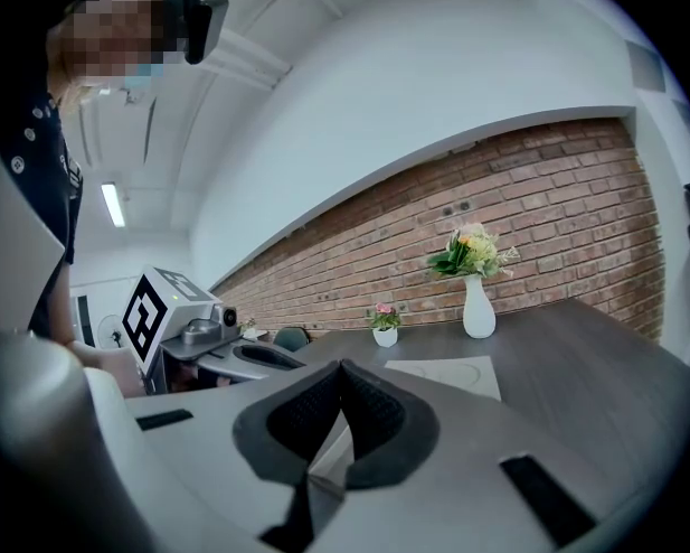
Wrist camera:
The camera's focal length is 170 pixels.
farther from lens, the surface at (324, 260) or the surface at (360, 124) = surface at (324, 260)
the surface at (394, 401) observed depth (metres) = 0.061
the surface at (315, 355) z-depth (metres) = 0.675
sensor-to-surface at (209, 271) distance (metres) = 1.779
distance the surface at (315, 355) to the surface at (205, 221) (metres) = 2.175
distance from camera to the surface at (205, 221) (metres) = 1.704
